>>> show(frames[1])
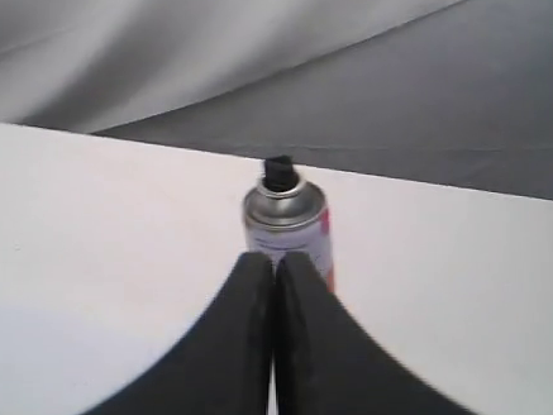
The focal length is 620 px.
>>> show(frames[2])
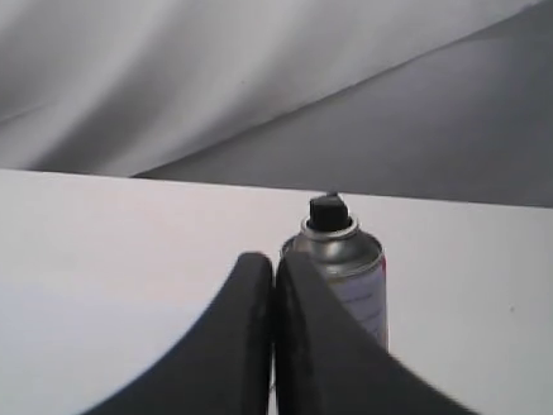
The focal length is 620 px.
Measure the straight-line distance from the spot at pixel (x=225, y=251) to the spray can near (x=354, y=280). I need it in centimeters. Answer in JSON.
{"result_cm": 31.3}
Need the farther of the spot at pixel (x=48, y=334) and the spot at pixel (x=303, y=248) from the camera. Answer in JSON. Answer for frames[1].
{"result": "spot at pixel (x=48, y=334)"}
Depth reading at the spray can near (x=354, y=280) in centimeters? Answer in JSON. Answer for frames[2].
{"result_cm": 33.3}
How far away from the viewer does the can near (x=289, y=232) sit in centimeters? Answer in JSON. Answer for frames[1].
{"result_cm": 39.6}
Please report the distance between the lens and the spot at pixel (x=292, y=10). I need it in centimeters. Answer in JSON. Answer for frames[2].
{"result_cm": 89.8}
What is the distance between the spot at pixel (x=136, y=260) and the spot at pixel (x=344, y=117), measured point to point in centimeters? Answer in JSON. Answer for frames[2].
{"result_cm": 47.7}
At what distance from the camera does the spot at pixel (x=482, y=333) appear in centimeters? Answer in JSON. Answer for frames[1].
{"result_cm": 48.4}
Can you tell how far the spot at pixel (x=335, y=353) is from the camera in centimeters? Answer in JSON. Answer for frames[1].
{"result_cm": 8.1}
